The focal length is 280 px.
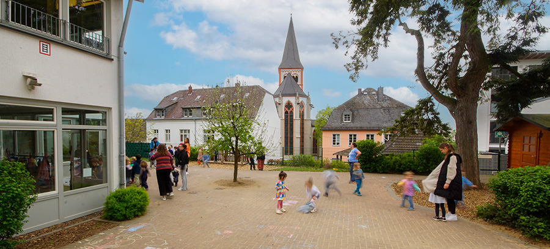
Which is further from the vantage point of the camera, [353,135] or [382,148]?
[353,135]

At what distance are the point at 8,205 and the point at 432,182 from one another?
26.6 feet

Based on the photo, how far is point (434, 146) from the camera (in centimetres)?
1658

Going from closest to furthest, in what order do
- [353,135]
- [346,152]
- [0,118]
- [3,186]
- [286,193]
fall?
[3,186] < [0,118] < [286,193] < [346,152] < [353,135]

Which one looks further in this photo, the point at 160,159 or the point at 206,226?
the point at 160,159

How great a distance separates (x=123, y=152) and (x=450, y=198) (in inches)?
322

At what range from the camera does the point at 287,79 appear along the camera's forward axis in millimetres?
62688

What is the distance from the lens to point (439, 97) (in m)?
11.7

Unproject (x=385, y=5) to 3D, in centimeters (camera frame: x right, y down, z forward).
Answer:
(410, -441, 1044)

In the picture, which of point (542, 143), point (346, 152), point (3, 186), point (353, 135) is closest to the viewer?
point (3, 186)

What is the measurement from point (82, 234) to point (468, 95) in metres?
12.6

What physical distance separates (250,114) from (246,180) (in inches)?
120

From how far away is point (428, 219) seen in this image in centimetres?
682

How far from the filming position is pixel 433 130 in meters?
13.6

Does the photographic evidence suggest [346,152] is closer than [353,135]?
Yes

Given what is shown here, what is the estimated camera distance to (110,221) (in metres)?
6.48

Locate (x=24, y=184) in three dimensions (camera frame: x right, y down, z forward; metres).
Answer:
(-4.00, 0.95, 4.47)

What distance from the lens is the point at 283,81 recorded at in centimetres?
6397

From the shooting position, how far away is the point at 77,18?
669 cm

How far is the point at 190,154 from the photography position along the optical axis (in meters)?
23.8

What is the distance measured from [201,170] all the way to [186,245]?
1133 centimetres

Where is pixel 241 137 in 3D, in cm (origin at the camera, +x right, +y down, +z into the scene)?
(-130, 53, 1098)

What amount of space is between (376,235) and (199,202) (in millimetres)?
5149
